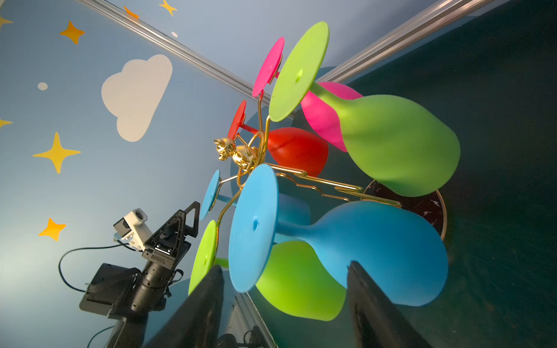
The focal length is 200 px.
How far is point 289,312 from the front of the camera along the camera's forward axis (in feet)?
0.728

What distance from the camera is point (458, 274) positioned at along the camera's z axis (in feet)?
0.899

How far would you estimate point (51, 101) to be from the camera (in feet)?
1.938

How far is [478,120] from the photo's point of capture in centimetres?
29.5

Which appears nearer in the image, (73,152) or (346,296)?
(346,296)

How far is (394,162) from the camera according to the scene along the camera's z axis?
0.179 metres

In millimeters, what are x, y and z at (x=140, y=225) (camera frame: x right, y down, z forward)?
(-290, 100, 432)

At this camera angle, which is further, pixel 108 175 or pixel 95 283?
pixel 108 175

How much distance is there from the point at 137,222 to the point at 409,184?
1.583 ft

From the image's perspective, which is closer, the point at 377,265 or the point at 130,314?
the point at 377,265

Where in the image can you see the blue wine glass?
(379, 242)

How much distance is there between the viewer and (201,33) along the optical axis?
2.011 ft

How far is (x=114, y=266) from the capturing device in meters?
0.406

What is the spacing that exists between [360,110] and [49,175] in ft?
2.826

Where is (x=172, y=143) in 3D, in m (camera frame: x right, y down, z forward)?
(-0.391, -0.107, 0.736)

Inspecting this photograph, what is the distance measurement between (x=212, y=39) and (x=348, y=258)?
71.6cm

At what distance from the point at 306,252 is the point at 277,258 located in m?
0.033

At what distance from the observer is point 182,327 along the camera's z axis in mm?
64
